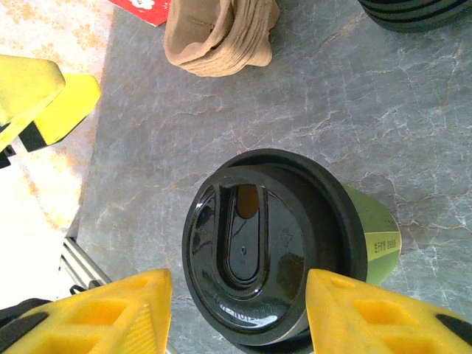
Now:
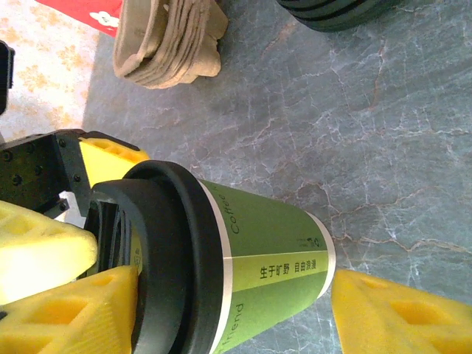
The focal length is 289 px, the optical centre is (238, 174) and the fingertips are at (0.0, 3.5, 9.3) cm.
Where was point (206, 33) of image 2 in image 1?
[267, 25]
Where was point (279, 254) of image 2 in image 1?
[380, 232]
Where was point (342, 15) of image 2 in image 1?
[425, 19]
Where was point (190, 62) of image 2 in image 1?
[252, 53]
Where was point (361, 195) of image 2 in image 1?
[430, 185]
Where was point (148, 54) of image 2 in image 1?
[215, 44]
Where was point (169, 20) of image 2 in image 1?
[237, 11]
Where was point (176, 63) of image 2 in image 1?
[240, 54]
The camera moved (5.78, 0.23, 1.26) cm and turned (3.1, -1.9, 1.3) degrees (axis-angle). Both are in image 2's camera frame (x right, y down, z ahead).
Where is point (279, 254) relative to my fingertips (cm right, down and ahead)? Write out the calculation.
In image 1: (380, 232)
Lens distortion: small
Without the rotation = (380, 232) rotated by (-3.1, 1.9, -1.3) degrees = (395, 246)
Shift in x = 395 - 279 = 116 px
Pixels from centre = 395 - 238 = 157 px
Depth = (focal length × move right - pixels from centre × move ahead) / shift = (289 × 5.78 - 157 × 1.26) / 116 = (1670.42 - 197.82) / 116 = 1472.6 / 116 = 12.7 cm
Right of the camera = (x - centre x) × depth / focal length = (279 - 238) × 12.7 / 289 = 1.8 cm
Down from the camera = (y - centre y) × depth / focal length = (254 - 174) × 12.7 / 289 = 3.5 cm
Offset = (right, down, depth) - fingertips = (1.8, 3.5, 12.7) - (0.0, 3.5, 9.3) = (1.8, 0.0, 3.4) cm
Between the fingers? no
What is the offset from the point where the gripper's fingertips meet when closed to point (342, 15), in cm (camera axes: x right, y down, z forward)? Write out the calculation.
In image 1: (425, 19)
Lens distortion: small
Without the rotation = (425, 19) rotated by (-3.1, 1.9, -1.3) degrees = (430, 31)
Shift in x = 430 - 342 = 88 px
Pixels from centre = 430 - 238 = 192 px
Depth = (focal length × move right - pixels from centre × move ahead) / shift = (289 × 5.78 - 192 × 1.26) / 88 = (1670.42 - 241.92) / 88 = 1428.5 / 88 = 16.2 cm
Right of the camera = (x - centre x) × depth / focal length = (342 - 238) × 16.2 / 289 = 5.8 cm
Down from the camera = (y - centre y) × depth / focal length = (15 - 174) × 16.2 / 289 = -8.9 cm
Offset = (right, down, depth) - fingertips = (5.8, -8.9, 16.2) - (0.0, 3.5, 9.3) = (5.8, -12.4, 6.9) cm
Between the fingers? no
